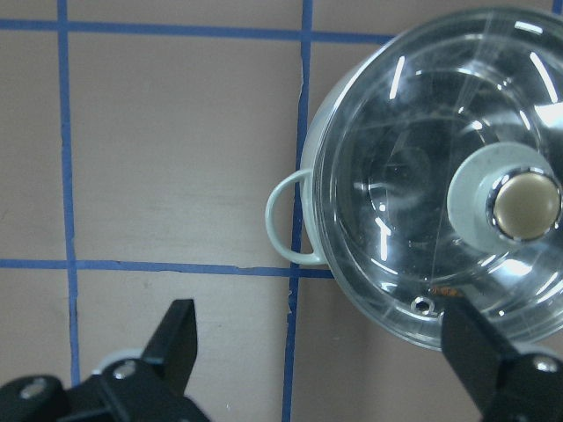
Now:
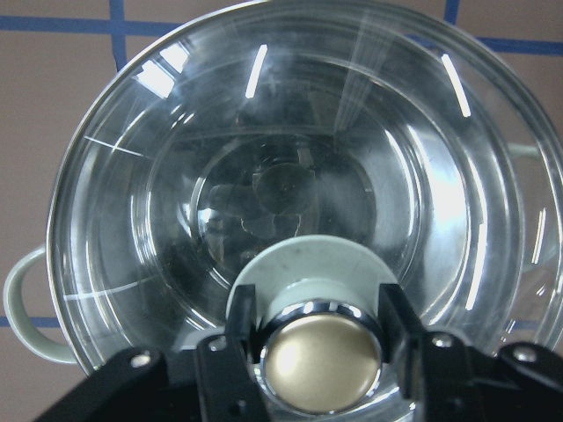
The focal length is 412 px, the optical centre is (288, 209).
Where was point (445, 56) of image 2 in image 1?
out of view
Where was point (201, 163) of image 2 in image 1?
[379, 129]
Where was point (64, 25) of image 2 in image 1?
[267, 34]
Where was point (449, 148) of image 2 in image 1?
out of view
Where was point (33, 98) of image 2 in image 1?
[237, 88]
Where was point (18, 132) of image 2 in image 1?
[222, 113]
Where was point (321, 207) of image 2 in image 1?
hidden
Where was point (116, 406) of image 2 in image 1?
on the gripper
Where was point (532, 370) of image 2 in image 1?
on the gripper
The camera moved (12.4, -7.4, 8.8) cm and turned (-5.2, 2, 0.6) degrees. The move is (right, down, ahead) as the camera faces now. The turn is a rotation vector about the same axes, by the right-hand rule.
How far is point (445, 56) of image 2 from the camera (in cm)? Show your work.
Same point in image 1: out of view, so can't triangulate
Depth by eye ≈ 19.8 cm
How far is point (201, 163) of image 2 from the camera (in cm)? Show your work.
Same point in image 1: (379, 129)
Lens distortion: small
Corrected for the turn = (379, 129) rotated by (5.2, -2, -0.6) degrees = (365, 89)
Shift in x = 365 − 201 = 164 px
Pixels from centre = 365 − 288 = 77 px
Depth = (focal length × move right − pixels from centre × move ahead) ÷ shift = (412 × 12.4 − 77 × 8.8) ÷ 164 = (5108.8 − 677.6) ÷ 164 = 4431.2 ÷ 164 = 27.0 cm
